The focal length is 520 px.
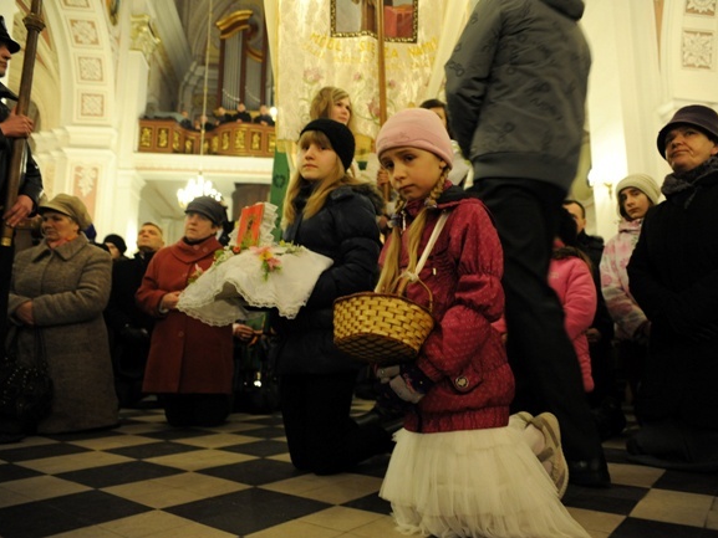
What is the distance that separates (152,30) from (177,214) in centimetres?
633

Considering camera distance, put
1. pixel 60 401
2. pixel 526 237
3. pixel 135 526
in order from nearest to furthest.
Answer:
pixel 135 526 < pixel 526 237 < pixel 60 401

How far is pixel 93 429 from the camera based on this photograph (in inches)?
119

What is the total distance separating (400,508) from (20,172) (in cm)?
209

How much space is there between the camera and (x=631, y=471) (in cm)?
192

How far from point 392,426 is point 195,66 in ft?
63.5

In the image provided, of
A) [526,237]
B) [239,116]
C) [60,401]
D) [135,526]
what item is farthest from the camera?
[239,116]

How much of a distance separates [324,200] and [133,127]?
1227 centimetres

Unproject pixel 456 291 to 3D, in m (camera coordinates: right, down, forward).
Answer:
(0.24, 0.06, 1.29)

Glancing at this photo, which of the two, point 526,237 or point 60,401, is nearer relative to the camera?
point 526,237

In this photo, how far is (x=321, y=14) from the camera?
355 cm

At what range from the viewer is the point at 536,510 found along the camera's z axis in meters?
1.14

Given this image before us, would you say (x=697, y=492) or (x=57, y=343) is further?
(x=57, y=343)

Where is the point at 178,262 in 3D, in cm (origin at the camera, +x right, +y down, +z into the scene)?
(-117, -4, 345)

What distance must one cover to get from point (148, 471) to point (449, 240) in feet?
4.96

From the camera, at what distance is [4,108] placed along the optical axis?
2.41 m

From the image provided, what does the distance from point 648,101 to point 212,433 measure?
6546 millimetres

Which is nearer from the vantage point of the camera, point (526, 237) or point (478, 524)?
point (478, 524)

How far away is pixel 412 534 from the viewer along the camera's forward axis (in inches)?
49.2

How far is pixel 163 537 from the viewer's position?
128 cm

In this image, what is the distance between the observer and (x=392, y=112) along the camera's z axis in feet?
11.8

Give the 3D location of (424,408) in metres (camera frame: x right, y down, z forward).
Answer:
(0.16, 0.34, 1.28)

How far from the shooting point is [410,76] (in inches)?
143
